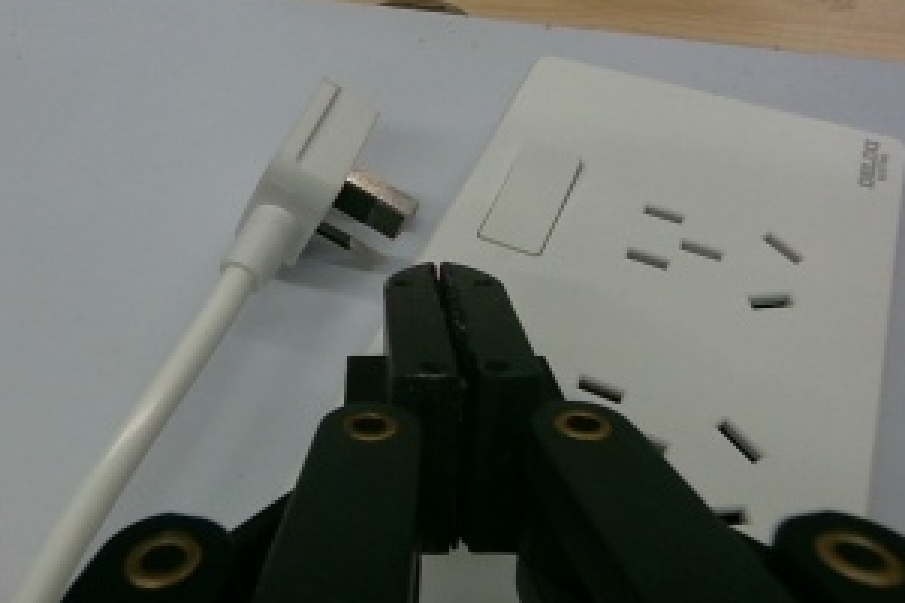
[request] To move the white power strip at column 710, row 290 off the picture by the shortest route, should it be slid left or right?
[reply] right
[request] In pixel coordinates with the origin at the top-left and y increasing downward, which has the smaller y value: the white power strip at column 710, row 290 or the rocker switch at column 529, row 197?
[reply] the rocker switch
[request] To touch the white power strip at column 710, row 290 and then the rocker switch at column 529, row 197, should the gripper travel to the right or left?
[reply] left
